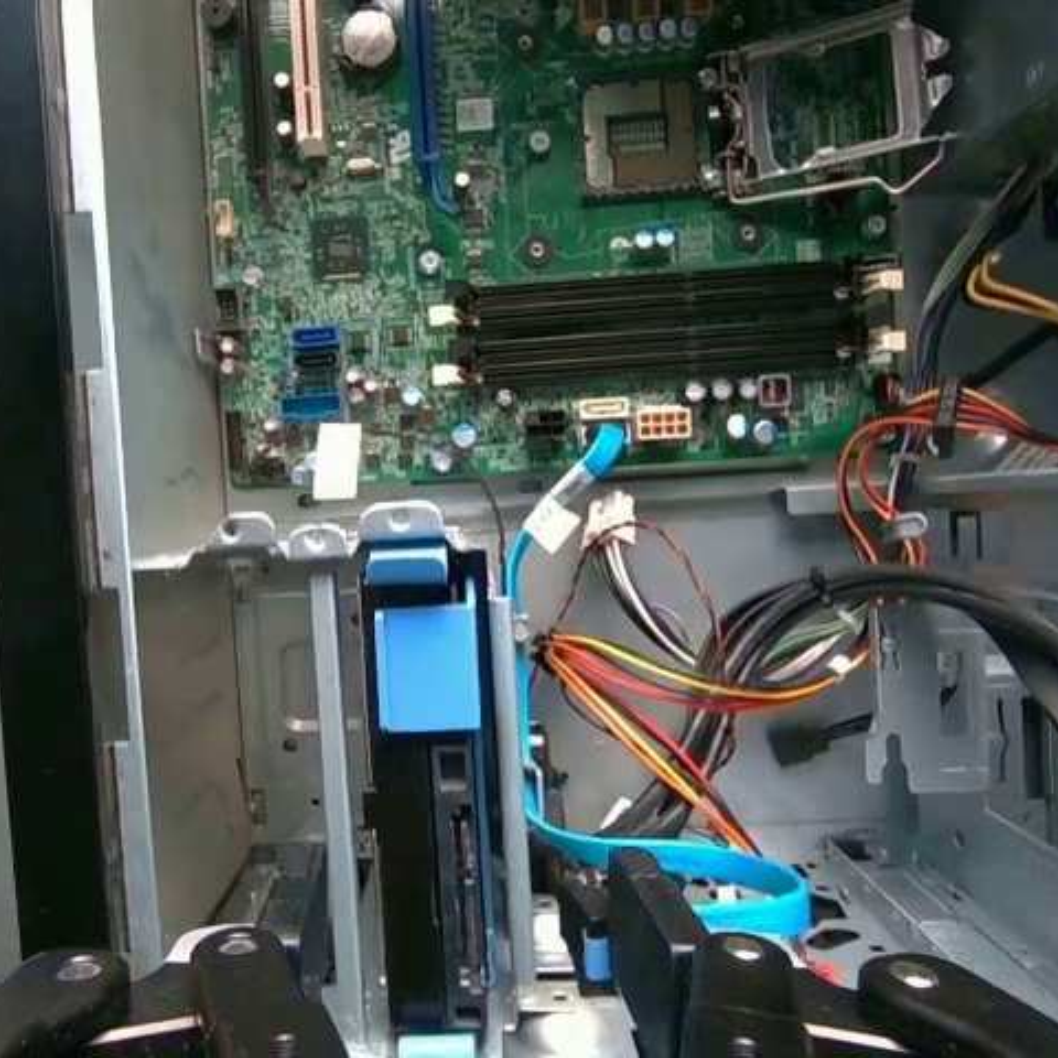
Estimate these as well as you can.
Q: How wide is the small square chip located at (x=338, y=236) from the gripper's point of view?
A: 0.8 inches
Q: Give me the depth of the motherboard located at (x=510, y=225).
A: 12.6 inches
